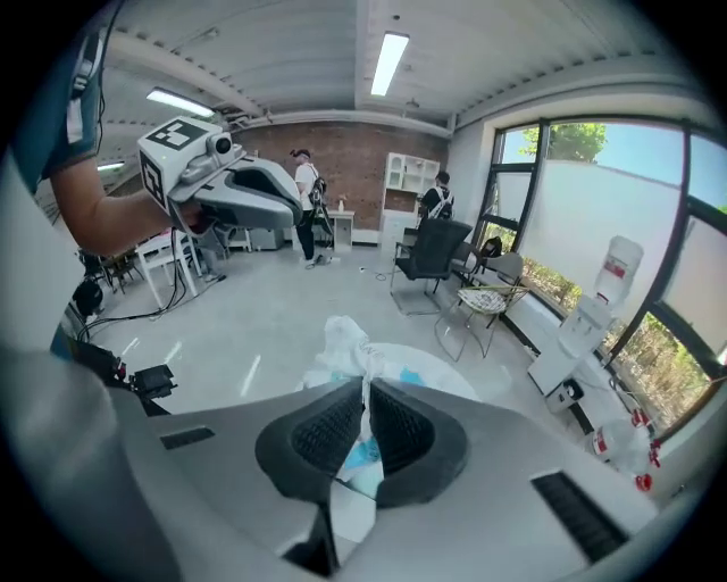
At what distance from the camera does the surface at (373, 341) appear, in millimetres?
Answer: 1597 millimetres.
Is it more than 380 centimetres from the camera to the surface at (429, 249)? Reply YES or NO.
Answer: NO.
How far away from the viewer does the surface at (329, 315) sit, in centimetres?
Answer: 188.2 centimetres.
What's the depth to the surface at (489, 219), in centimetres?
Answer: 265.3 centimetres.
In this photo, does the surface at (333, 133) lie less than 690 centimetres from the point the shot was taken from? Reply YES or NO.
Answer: YES.
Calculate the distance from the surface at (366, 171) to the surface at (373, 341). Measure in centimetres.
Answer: 364.9 centimetres.
